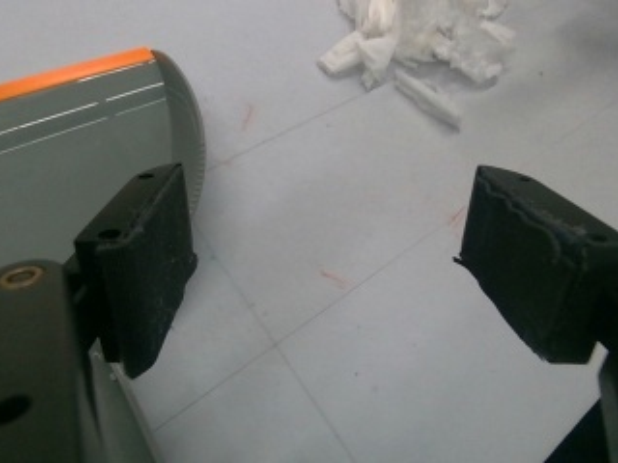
| the point at [452, 51] depth estimate | 26.2 cm |
| sensor-to-point at [271, 284] distance | 19.5 cm |
| closer one (the point at [360, 53], the point at [217, 321]) | the point at [217, 321] |
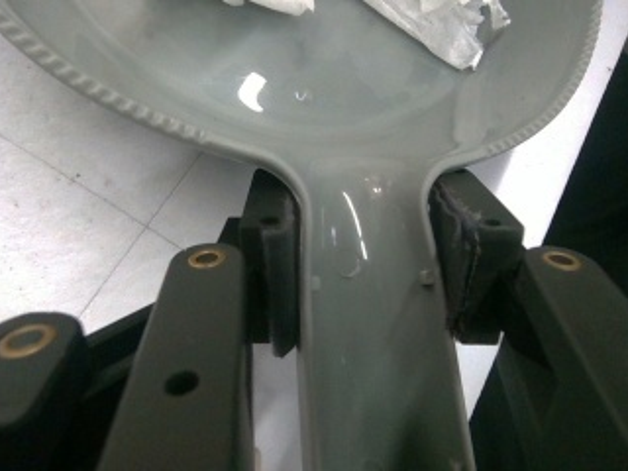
| the point at [605, 44] depth estimate | 16.4 cm |
| sensor-to-point at [438, 385] distance | 7.8 cm |
| closer one (the point at [566, 161], the point at [144, 303]) | the point at [144, 303] |
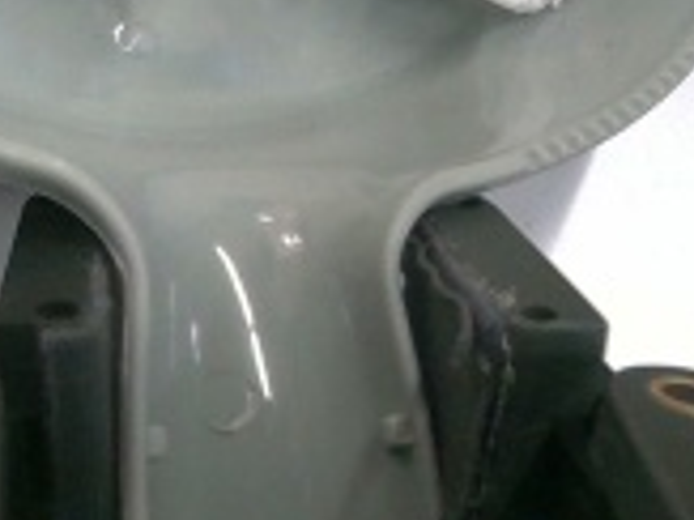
| the point at [274, 326] depth estimate | 9.2 cm |
| sensor-to-point at [538, 87] distance | 12.5 cm |
| closer one (the point at [568, 125], the point at [572, 202]) | the point at [568, 125] |
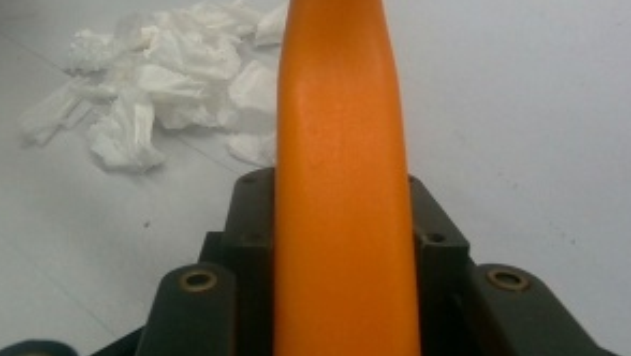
| the point at [494, 256] depth estimate | 20.9 cm |
| sensor-to-point at [91, 28] distance | 30.1 cm |
| closer one (the point at [323, 209], the point at [610, 279]) | the point at [323, 209] |
